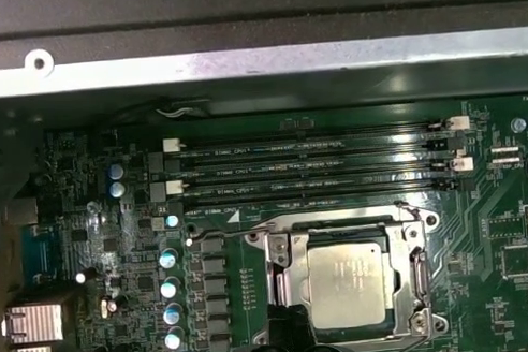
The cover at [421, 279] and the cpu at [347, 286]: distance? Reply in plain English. The distance separating the cover and the cpu is roughly 39 mm.
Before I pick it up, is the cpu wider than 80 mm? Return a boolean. false
